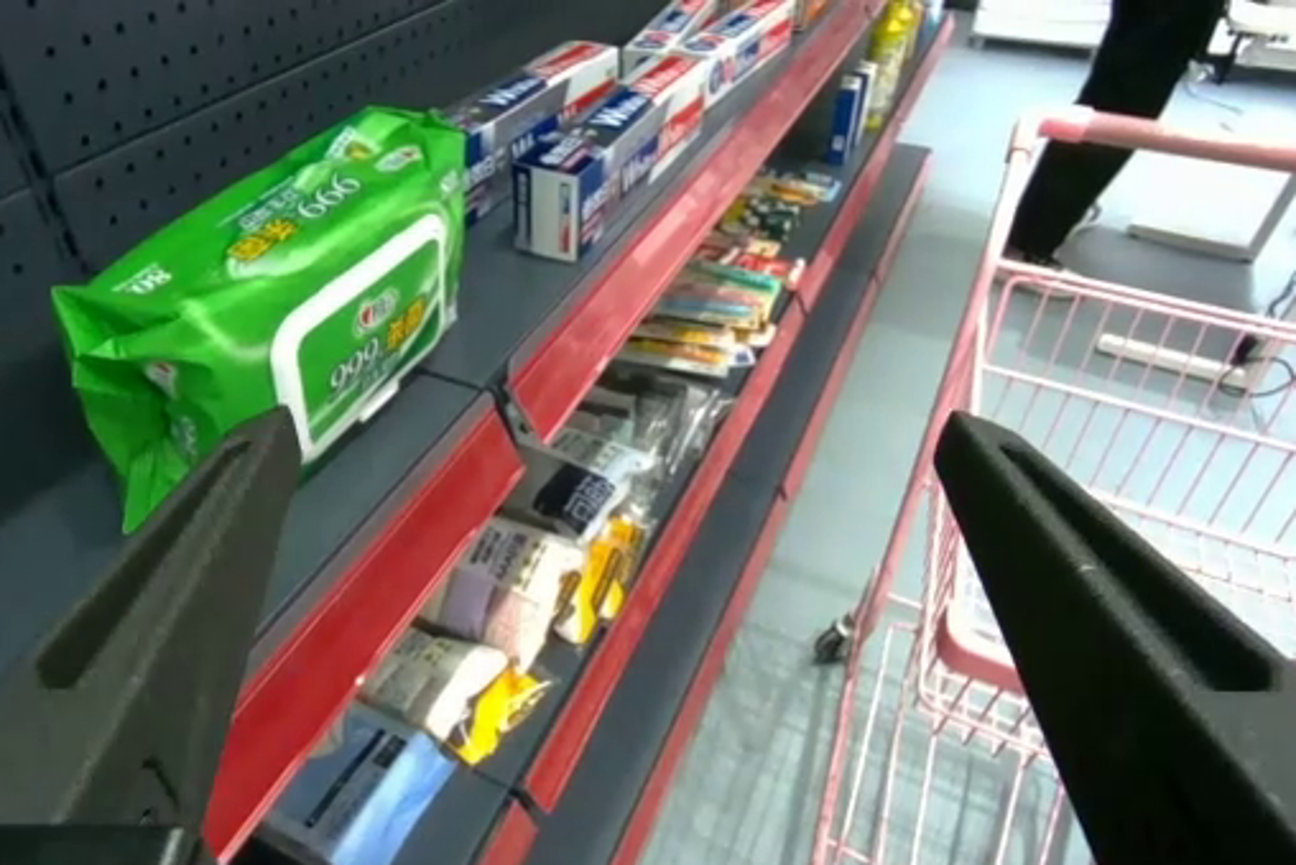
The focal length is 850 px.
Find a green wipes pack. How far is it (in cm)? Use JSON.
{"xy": [274, 304], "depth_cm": 31.3}
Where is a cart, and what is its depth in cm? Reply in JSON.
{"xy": [1192, 373], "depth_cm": 189.3}
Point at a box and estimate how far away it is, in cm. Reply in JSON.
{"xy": [598, 162], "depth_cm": 49.4}
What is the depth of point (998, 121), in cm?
282.5
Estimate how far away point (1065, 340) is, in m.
1.978
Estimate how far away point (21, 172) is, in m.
0.517
